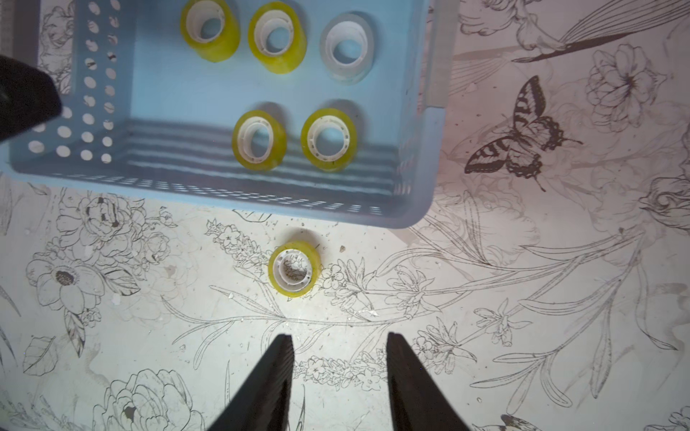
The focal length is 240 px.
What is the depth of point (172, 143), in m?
0.243
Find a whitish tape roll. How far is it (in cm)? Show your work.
Location: (348, 27)
Edges: (320, 49), (374, 49)
Span in pixels = 374 − 320 = 54 px
Real span ≈ 4.6 cm
Distance = focal length × real span ÷ span in pixels = 240 × 4.6 ÷ 54 = 20.4 cm
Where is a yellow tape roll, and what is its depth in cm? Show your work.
Location: (274, 15)
Edges: (250, 49), (301, 28)
Span in pixels = √((301 − 250)² + (49 − 28)²) = 55 px
Real span ≈ 4.8 cm
Distance = focal length × real span ÷ span in pixels = 240 × 4.8 ÷ 55 = 20.9 cm
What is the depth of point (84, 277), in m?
0.261
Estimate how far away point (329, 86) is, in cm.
22.2
